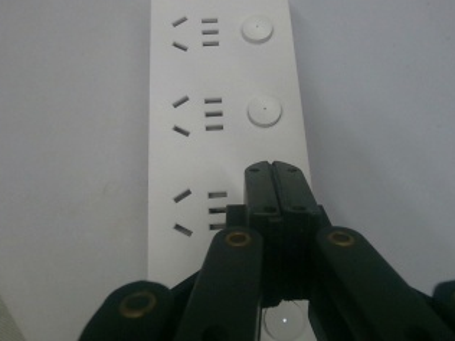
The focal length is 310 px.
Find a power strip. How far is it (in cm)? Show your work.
Location: (228, 115)
Edge pixels: (150, 141), (304, 141)
Size in pixels = 304 − 150 = 154 px
Real size ≈ 6.5 cm
Distance = focal length × real size / size in pixels = 310 × 6.5 / 154 = 13.1 cm
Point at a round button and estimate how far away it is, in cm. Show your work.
Location: (257, 28)
Edge pixels: (242, 29), (272, 29)
Size in pixels = 272 − 242 = 30 px
Real size ≈ 1.4 cm
Distance = focal length × real size / size in pixels = 310 × 1.4 / 30 = 14.5 cm
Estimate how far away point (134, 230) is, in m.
0.15
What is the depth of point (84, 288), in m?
0.15
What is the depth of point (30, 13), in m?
0.18
